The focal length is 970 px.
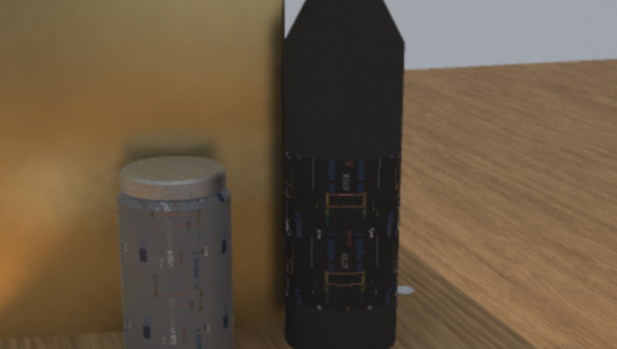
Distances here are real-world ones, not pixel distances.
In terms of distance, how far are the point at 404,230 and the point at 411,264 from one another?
202.1 cm

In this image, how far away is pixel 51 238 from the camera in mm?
743

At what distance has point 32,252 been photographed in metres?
0.74

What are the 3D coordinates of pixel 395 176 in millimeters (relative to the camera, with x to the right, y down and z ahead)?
(64, 1, 707)

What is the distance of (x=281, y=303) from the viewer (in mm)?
790

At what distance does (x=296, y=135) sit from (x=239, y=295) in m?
0.16

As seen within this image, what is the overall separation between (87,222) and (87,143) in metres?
0.06

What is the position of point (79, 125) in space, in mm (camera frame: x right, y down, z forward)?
(-171, -37, 724)

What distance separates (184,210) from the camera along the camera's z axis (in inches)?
26.22

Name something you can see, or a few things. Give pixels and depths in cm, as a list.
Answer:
- bottle (343,160): 68.1 cm
- jar (176,263): 67.4 cm

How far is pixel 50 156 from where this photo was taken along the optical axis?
72.7cm

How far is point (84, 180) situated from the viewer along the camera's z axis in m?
0.74

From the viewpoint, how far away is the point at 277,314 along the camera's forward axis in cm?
79.2

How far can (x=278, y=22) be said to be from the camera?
73.0cm
